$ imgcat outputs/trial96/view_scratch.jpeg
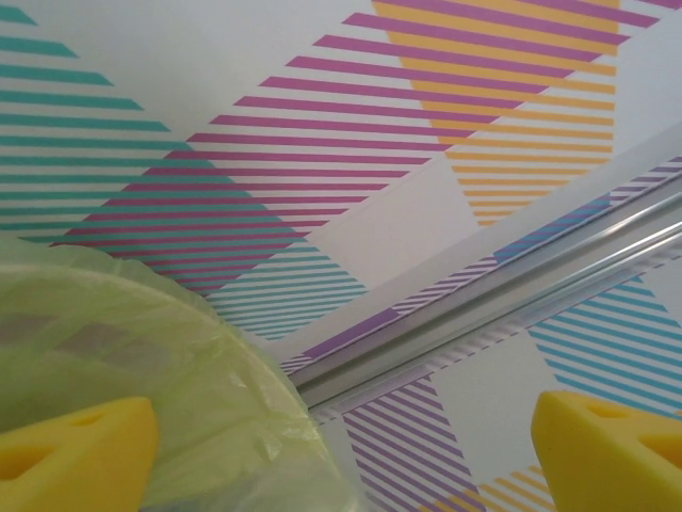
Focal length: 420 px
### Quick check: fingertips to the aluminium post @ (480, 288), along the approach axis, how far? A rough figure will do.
22cm.

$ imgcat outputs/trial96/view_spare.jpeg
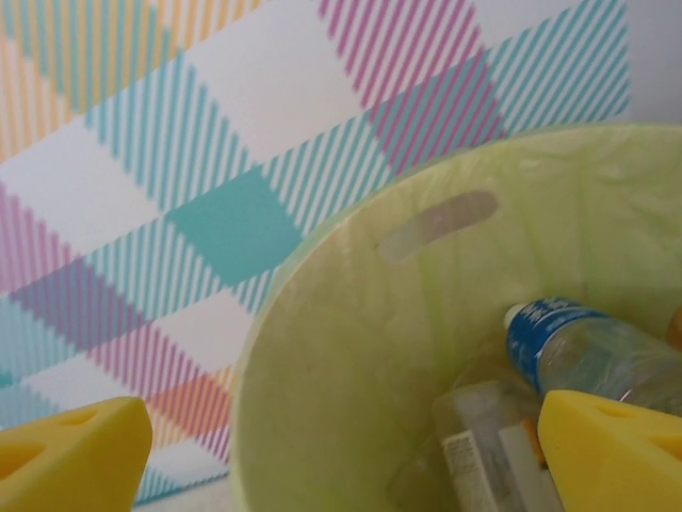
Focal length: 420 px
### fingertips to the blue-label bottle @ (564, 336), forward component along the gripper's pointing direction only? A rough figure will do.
13cm.

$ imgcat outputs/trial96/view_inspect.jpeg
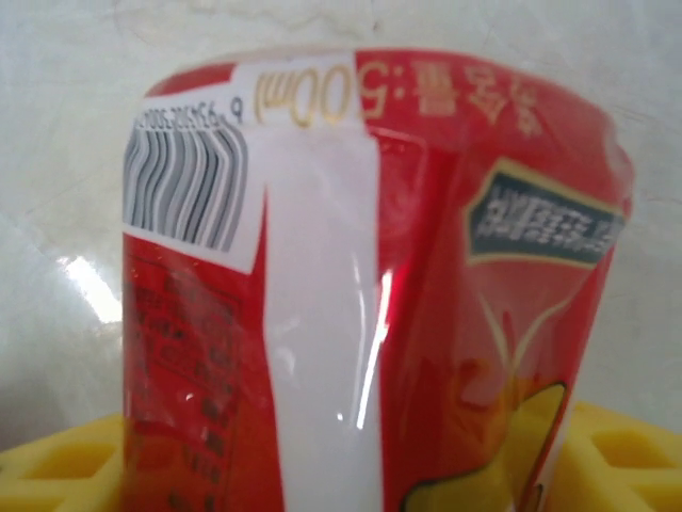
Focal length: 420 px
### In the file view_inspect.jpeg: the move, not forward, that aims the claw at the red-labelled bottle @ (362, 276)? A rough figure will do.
0cm to the right and 5cm up.

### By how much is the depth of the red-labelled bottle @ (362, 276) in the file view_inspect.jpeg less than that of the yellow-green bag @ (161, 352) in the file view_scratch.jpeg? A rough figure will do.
15cm.

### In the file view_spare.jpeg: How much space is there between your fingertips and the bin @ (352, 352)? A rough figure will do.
20cm.

